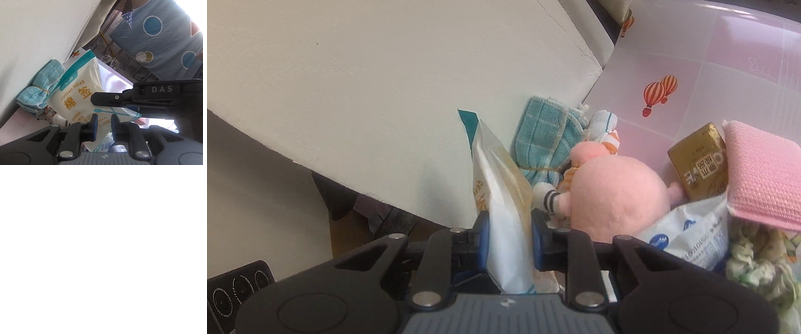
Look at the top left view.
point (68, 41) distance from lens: 32.5 centimetres
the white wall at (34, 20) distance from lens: 14.4 centimetres
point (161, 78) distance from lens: 144.7 centimetres
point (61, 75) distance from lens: 31.6 centimetres
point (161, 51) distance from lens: 130.2 centimetres
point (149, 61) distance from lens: 140.4 centimetres
